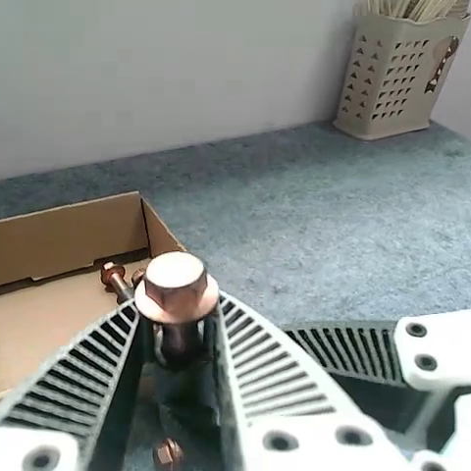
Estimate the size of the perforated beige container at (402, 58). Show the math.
Actual span ≈ 14.8 cm
Edges: (385, 136), (413, 23)
Apparent span = √((413 - 385)² + (136 - 23)²) = 116 px
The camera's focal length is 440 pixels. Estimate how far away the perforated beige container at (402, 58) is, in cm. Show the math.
Distance = focal length · actual span / apparent span = 440 · 14.8 / 116 = 56.1 cm
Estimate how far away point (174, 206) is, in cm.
45.5
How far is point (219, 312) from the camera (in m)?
0.112
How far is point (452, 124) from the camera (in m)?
0.796
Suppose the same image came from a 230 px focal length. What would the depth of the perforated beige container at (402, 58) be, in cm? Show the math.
Distance = focal length · actual span / apparent span = 230 · 14.8 / 116 = 29.3 cm
